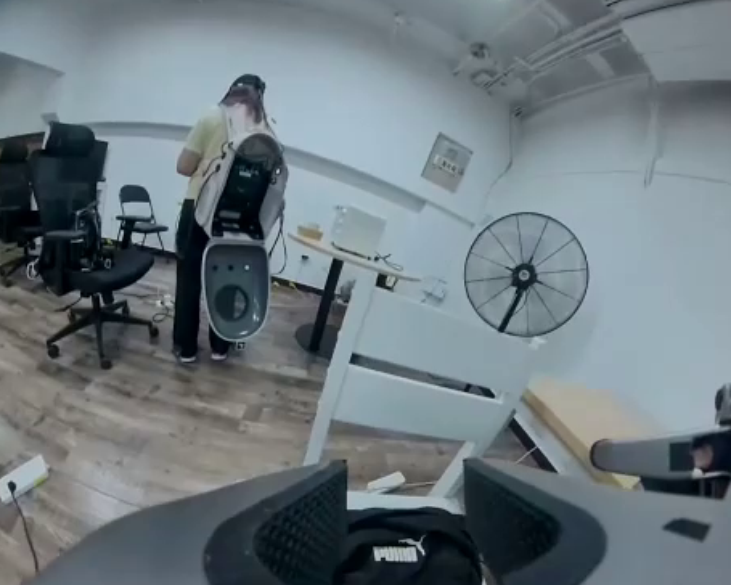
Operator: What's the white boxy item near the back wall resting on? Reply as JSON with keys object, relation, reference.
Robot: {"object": "white boxy item", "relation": "on", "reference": "table with a light wooden top"}
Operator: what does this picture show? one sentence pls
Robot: A tilted gripper-camera view of a white-walled room with a person seen from behind, chairs, a table and a large fan, with black PUMA-branded fabric between the gripper jaws.
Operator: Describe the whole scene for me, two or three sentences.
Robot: A room with white walls and a wood-look floor, where a person wearing a large backpack stands facing away from the camera. Black office chairs are on the left, a table with a white boxy item is near the back wall, and a big round fan stands on the right. In front are a white chair and dark gripper jaws around black fabric with a white PUMA logo.
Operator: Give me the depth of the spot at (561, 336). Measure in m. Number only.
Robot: 1.40
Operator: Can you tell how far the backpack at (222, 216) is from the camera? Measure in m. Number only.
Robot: 1.07
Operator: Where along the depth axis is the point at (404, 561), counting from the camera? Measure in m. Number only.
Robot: 0.22
